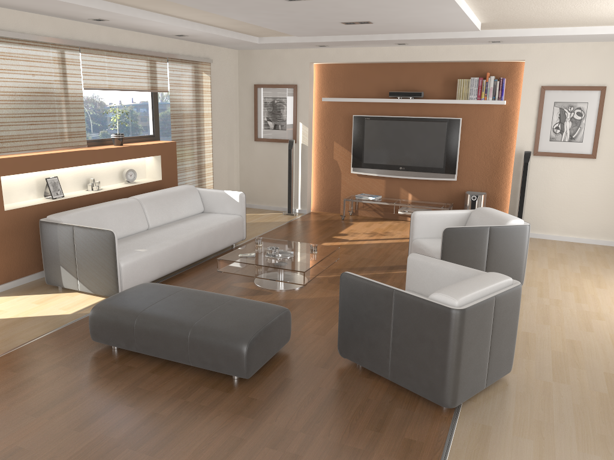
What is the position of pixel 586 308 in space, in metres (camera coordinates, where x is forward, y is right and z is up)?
(4.73, 2.48, -0.70)

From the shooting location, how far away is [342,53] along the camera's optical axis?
7.72 m

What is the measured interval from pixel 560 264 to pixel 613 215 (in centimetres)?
141

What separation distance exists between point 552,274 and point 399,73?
365cm

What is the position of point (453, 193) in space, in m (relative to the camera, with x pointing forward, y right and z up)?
(7.76, 2.13, 0.54)

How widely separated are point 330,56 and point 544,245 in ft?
13.1

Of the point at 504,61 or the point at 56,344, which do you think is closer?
the point at 56,344

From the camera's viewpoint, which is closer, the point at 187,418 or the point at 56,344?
the point at 187,418

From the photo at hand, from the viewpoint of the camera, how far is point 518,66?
279 inches

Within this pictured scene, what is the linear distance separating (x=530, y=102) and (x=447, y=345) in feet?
16.4

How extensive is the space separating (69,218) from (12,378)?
1823mm

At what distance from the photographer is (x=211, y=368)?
339 centimetres

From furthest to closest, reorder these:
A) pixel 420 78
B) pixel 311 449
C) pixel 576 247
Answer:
pixel 420 78 > pixel 576 247 > pixel 311 449

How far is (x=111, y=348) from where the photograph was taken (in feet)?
12.5

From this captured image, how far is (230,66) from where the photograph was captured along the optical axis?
8227 mm

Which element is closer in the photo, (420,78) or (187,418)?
(187,418)

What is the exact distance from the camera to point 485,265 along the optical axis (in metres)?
4.99

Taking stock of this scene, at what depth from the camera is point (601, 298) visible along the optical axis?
196 inches

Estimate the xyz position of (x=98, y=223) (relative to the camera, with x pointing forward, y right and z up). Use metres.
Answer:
(5.12, -2.01, 0.06)

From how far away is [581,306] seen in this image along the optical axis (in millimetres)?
4781

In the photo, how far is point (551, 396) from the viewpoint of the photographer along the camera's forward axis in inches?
130

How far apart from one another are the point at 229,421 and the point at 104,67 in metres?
4.44

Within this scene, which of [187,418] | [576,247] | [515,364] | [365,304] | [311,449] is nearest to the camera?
[311,449]
